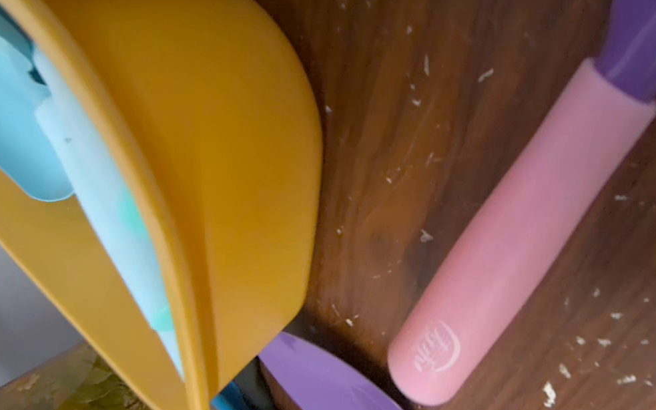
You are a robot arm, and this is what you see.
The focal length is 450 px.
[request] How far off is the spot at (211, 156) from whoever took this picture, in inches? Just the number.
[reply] 5.0
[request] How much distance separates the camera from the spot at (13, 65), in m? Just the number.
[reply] 0.229
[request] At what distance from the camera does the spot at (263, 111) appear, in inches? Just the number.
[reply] 5.4
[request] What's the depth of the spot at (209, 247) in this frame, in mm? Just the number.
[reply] 133
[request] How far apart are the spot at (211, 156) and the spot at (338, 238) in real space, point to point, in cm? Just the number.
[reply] 6.9
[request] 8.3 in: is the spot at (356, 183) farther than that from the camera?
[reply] no
